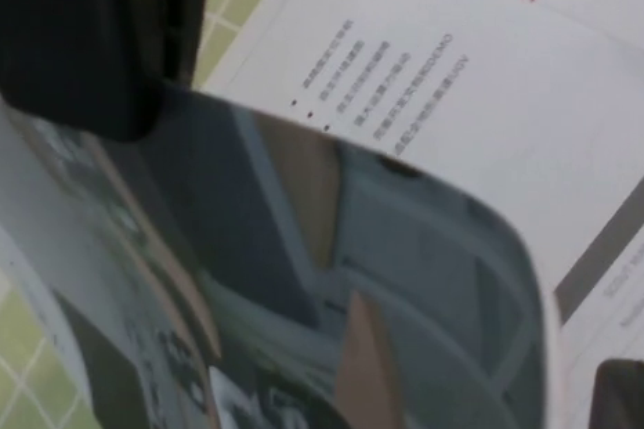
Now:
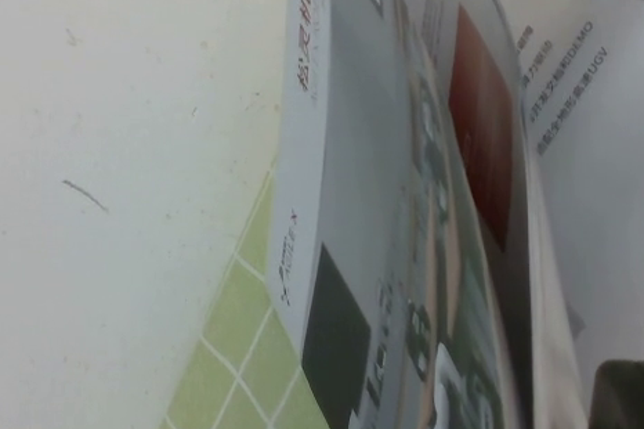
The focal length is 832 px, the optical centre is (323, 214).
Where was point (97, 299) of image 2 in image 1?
out of view
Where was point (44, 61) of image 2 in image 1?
out of view
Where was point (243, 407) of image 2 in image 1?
[31, 417]
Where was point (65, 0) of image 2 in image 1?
out of view
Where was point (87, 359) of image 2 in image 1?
out of view
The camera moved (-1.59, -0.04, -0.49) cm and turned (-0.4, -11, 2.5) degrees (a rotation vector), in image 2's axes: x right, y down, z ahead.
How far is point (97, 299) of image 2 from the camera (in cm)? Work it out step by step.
In image 1: out of view, so can't triangulate
Depth by eye ≈ 43.2 cm
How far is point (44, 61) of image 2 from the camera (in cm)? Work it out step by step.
In image 1: out of view, so can't triangulate
Depth by eye ≈ 37.0 cm
